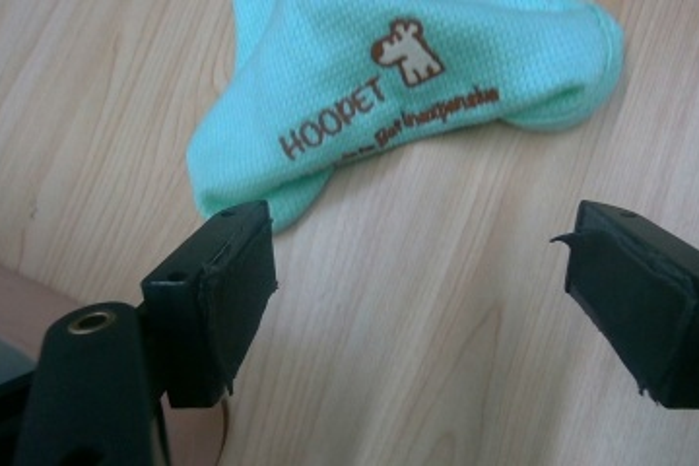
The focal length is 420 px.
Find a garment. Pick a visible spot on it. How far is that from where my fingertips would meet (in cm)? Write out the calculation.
Where the fingertips would meet: at (409, 214), depth ≈ 10.8 cm
Garment: at (406, 99), depth ≈ 15.7 cm
Ahead = object depth - fingertip depth = 15.7 - 10.8 = 4.9 cm
Right of the fingertips ≈ 0.1 cm
Down from the fingertips ≈ -4.5 cm
Straight-line distance = √(ahead² + right² + down²) = √(4.9² + 0.1² + (-4.5)²) = 6.7 cm
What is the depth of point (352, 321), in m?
0.164
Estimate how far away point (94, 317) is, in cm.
7.1
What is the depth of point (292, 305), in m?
0.170
